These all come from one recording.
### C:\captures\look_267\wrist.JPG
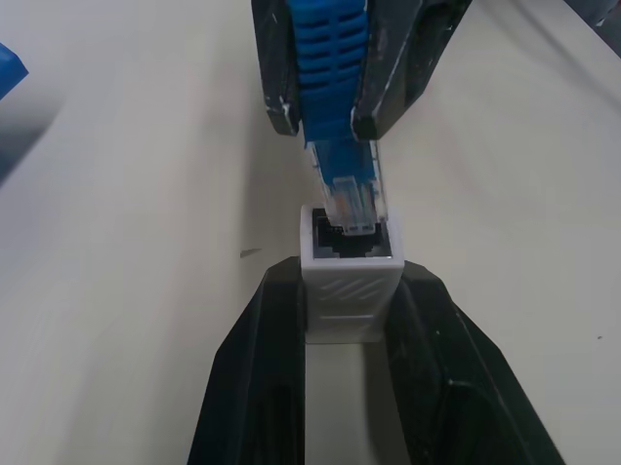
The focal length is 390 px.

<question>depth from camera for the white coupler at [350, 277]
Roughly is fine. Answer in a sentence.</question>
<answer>The camera is 8 cm from the white coupler at [350, 277].</answer>
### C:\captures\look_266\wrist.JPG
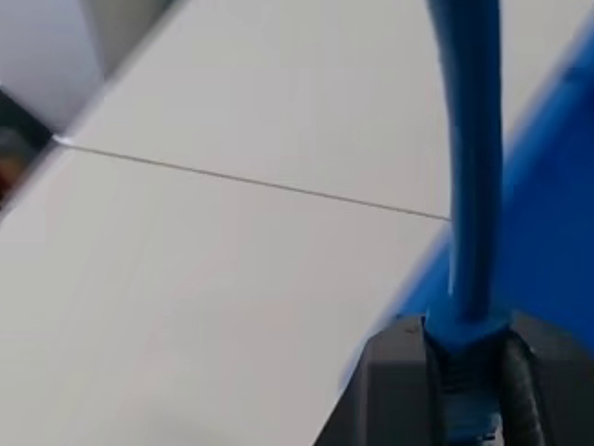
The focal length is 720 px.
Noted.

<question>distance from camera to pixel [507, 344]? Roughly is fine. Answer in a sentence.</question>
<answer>I'd say 8 cm.</answer>
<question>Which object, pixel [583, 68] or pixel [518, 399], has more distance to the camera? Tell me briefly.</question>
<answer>Pixel [583, 68].</answer>
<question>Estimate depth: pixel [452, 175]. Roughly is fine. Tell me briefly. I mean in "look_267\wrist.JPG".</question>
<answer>Looks like 13 cm.</answer>
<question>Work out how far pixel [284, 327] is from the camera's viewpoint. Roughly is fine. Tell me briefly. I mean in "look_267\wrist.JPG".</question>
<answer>Depth: 7 cm.</answer>
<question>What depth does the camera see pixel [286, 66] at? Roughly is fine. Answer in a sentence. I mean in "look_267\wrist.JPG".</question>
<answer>I'd estimate 6 cm.</answer>
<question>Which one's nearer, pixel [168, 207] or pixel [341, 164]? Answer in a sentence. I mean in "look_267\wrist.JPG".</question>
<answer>It looks like pixel [341, 164] is nearer.</answer>
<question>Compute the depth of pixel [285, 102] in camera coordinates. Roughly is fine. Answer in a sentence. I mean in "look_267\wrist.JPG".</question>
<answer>It's roughly 6 cm from the lens.</answer>
